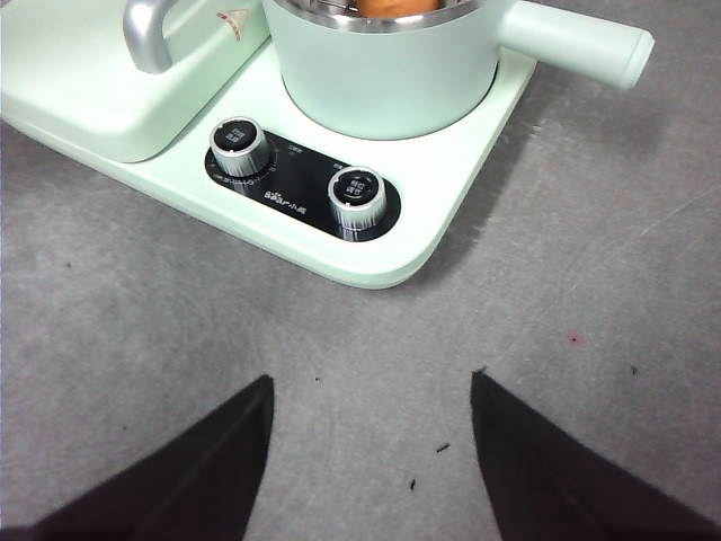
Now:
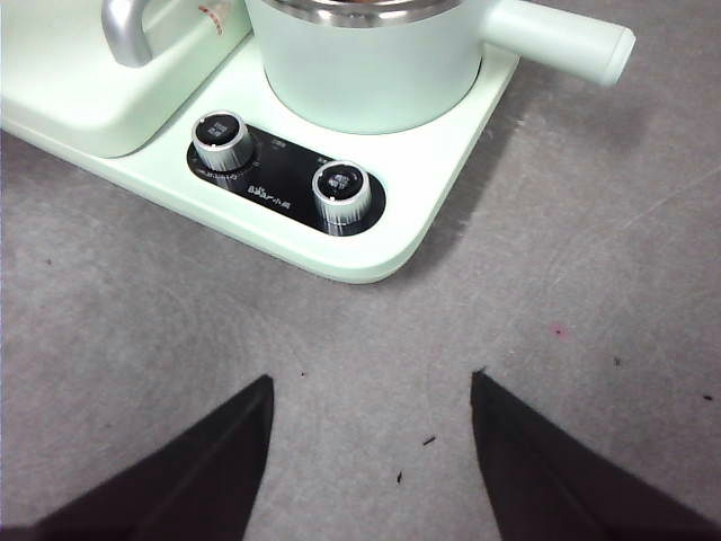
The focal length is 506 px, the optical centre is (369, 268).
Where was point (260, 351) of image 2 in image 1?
[274, 355]
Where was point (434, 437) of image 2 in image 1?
[448, 445]
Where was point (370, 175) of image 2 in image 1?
[385, 181]
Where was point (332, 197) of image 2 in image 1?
[348, 203]
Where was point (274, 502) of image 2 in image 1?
[287, 507]
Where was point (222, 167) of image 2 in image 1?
[239, 172]
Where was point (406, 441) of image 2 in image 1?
[419, 447]
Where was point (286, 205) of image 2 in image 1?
[302, 211]
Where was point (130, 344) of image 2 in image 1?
[147, 347]
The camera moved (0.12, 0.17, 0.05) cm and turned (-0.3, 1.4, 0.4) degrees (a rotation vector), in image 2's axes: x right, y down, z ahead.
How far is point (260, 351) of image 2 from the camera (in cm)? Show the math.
Match in image 1: (274, 355)
Lens distortion: small
Corrected for the turn = (274, 355) rotated by (0.3, -1.4, -0.4) degrees = (262, 353)
Shift in x = 262 − 260 = 2 px, too small to triangulate
Estimated depth ≈ 32.3 cm
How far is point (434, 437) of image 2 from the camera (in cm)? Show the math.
Match in image 1: (448, 445)
Lens distortion: small
Corrected for the turn = (448, 445) rotated by (0.3, -1.4, -0.4) degrees = (436, 441)
Shift in y = 441 − 437 = 4 px, too small to triangulate
Estimated depth ≈ 29.4 cm
